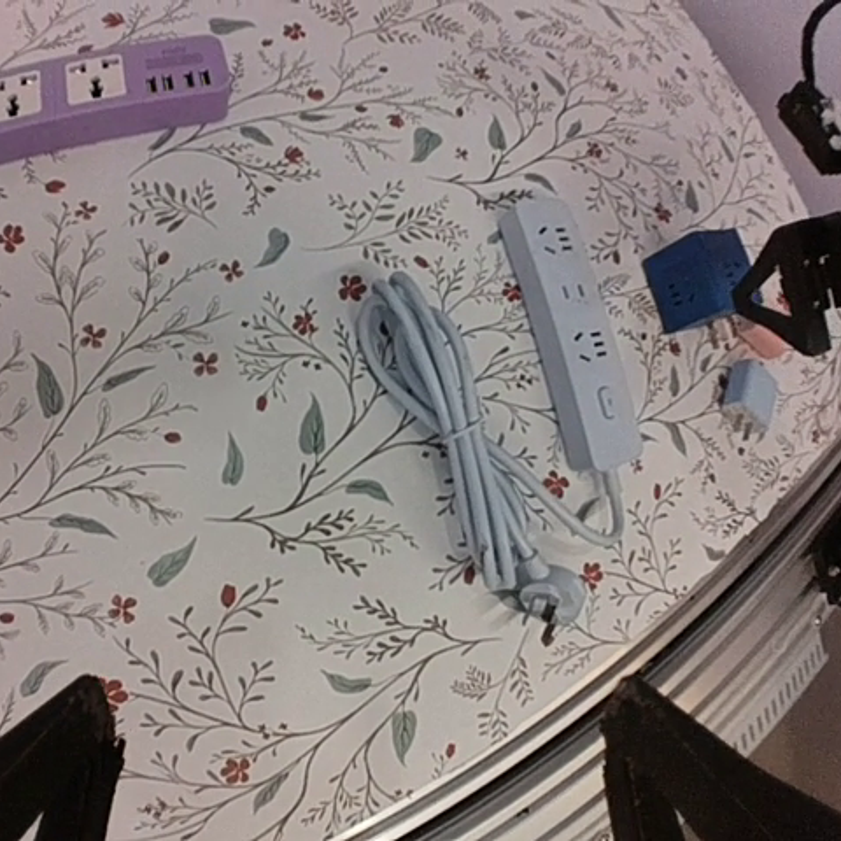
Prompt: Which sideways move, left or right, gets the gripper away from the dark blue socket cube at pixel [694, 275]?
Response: left

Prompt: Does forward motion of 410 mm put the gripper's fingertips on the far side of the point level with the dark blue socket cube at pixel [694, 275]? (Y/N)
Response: Y

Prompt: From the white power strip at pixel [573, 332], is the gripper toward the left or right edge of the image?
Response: left

